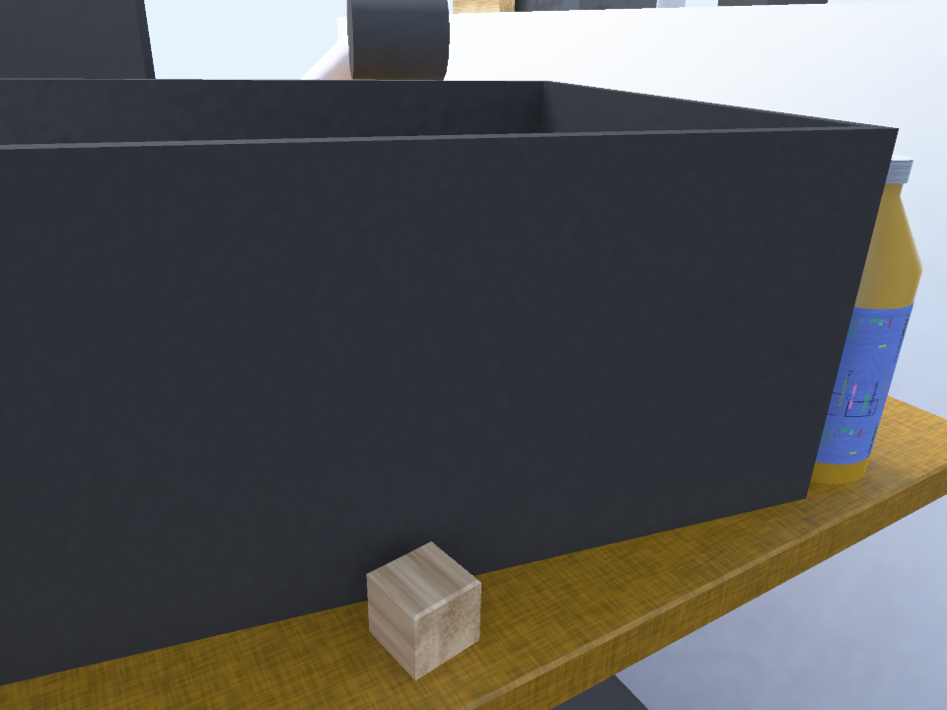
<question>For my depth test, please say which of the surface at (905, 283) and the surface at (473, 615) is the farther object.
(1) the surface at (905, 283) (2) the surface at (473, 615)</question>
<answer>1</answer>
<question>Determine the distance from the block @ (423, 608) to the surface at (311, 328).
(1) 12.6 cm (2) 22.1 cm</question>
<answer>1</answer>
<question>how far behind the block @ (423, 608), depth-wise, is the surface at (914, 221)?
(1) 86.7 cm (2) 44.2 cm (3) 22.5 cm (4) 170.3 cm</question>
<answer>2</answer>
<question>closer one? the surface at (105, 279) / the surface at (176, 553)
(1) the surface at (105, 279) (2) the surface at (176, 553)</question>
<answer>1</answer>
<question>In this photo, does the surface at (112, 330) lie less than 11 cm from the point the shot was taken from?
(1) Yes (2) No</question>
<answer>2</answer>
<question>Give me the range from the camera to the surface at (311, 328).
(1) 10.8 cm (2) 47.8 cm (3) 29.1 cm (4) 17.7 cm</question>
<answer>3</answer>
